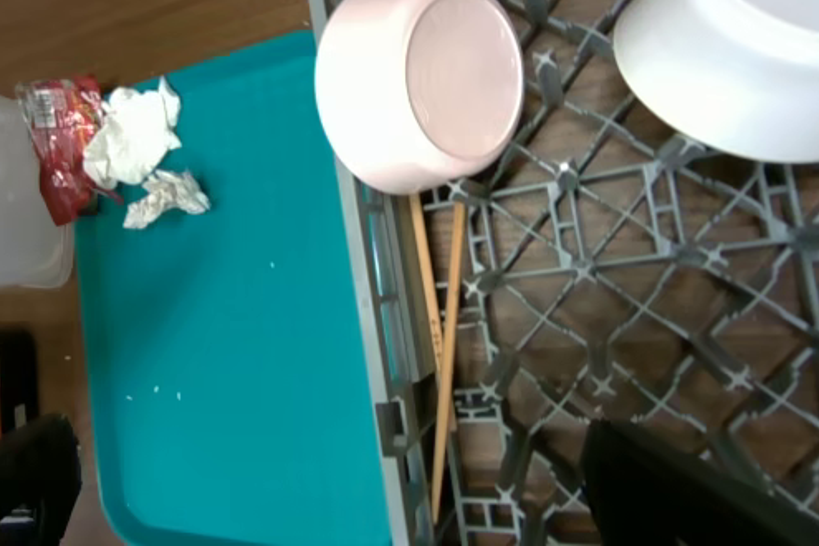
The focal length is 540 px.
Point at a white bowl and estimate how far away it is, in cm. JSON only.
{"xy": [419, 76], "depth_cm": 24.9}
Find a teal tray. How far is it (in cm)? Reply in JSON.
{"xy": [230, 404], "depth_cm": 44.7}
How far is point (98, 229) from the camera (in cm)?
51.2
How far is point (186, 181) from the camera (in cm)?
44.8
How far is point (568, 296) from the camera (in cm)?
33.1
